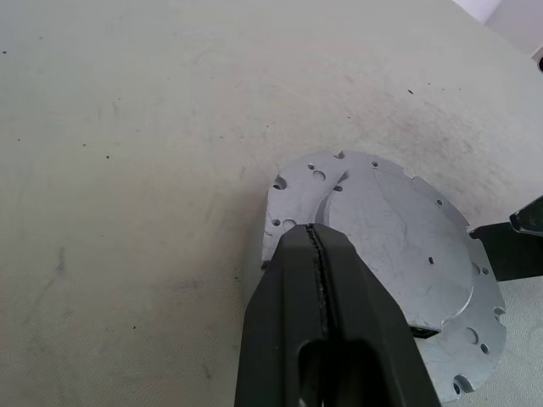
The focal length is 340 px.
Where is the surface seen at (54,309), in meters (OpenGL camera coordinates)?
(-0.071, -0.033, -0.106)

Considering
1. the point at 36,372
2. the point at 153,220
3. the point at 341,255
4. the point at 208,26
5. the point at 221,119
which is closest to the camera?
the point at 341,255

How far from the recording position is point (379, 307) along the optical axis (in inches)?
2.47

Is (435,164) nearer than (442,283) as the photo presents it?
No

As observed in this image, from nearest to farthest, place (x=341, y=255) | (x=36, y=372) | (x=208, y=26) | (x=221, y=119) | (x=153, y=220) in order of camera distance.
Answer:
(x=341, y=255) < (x=36, y=372) < (x=153, y=220) < (x=221, y=119) < (x=208, y=26)

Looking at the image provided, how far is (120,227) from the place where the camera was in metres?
0.129

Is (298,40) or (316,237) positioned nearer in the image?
(316,237)

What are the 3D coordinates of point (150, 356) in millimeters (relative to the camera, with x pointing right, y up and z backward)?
(-40, -49, -108)

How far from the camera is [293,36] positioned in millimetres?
260

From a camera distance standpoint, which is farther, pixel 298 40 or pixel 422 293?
pixel 298 40

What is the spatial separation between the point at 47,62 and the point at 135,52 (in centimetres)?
4.5

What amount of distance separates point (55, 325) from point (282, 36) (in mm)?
237

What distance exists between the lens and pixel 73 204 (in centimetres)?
12.7

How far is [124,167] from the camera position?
14.4cm

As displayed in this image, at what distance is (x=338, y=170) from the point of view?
13.5 centimetres

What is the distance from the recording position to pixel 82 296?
0.111 meters

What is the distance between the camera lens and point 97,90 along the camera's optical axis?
0.162 meters

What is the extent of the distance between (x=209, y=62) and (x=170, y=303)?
0.150 meters

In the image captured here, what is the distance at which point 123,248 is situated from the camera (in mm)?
125

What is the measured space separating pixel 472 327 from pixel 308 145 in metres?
0.121

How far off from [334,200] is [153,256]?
72 mm

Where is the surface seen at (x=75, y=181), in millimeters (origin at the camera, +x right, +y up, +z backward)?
(-80, 10, -133)

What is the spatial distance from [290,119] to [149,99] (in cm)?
8.0
